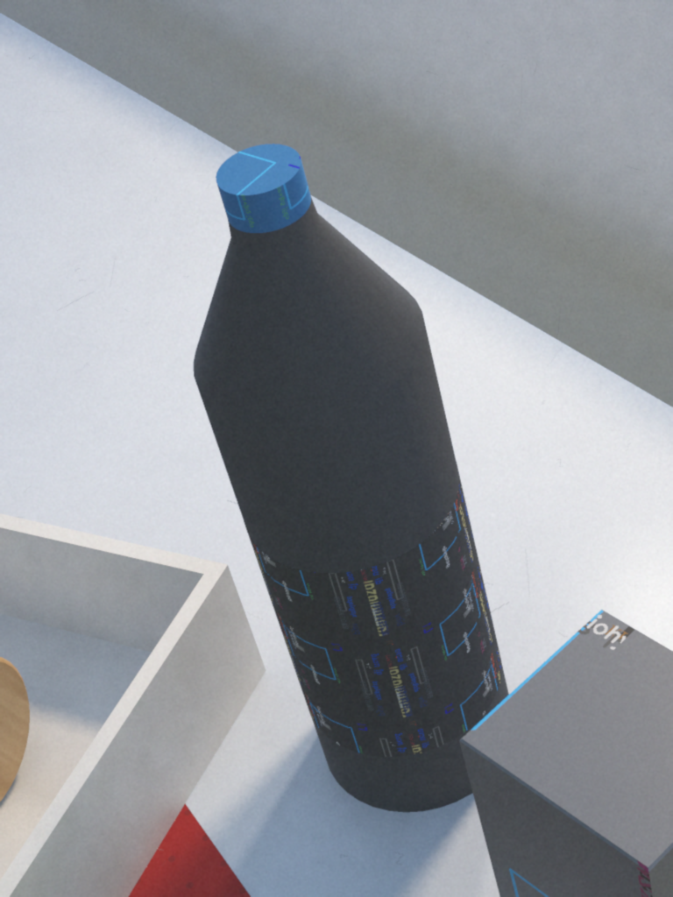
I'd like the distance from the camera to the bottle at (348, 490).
25.9in
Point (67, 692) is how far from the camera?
34.7in
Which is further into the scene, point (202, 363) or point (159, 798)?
Point (159, 798)
